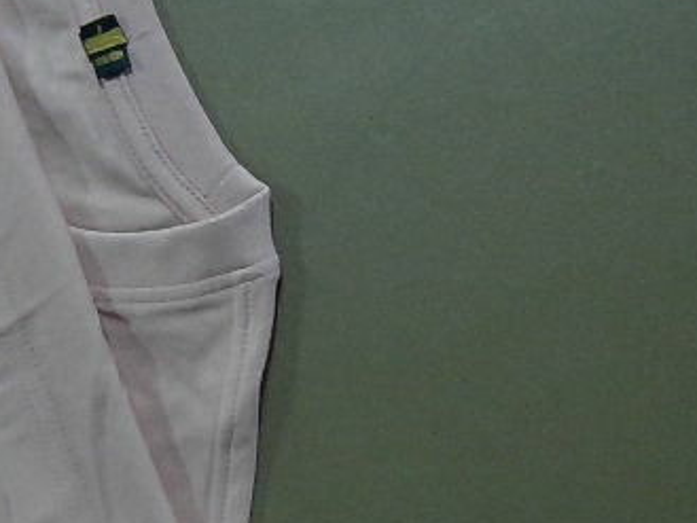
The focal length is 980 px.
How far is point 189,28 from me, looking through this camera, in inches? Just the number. 11.1
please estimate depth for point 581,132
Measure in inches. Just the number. 10.5
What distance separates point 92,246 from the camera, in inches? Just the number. 11.1
